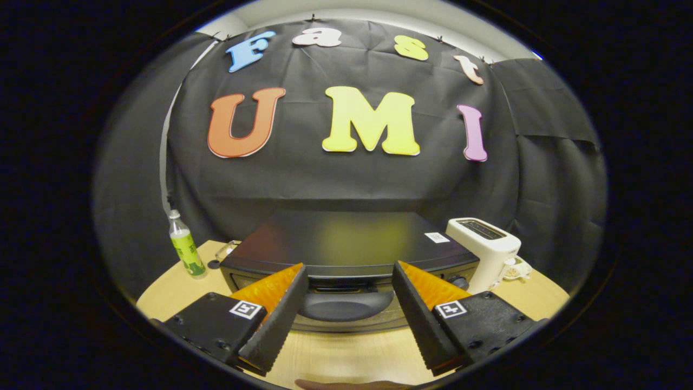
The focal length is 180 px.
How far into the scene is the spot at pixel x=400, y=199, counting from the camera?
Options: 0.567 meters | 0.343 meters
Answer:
0.567 meters
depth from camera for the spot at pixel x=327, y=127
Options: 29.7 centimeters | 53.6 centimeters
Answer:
53.6 centimeters
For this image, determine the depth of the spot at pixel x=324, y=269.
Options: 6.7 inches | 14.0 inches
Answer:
6.7 inches
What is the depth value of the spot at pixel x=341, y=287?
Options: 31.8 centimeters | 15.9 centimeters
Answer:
15.9 centimeters
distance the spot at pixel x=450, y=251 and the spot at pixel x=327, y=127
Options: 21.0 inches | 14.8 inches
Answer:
21.0 inches
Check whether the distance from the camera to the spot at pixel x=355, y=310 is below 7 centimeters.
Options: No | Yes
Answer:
No
